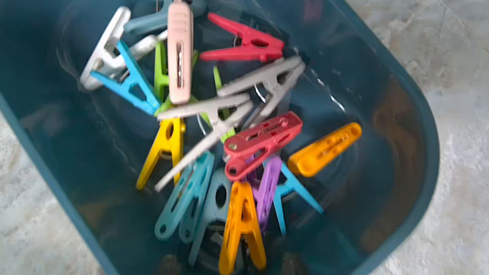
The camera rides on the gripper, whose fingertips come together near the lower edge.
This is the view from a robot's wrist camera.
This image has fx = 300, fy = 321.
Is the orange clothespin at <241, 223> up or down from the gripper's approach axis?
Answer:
Down.
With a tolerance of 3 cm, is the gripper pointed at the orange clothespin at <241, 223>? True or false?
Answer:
False.
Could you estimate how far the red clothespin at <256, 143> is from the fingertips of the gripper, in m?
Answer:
0.089 m.
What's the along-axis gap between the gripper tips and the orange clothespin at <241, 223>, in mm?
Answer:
68 mm.
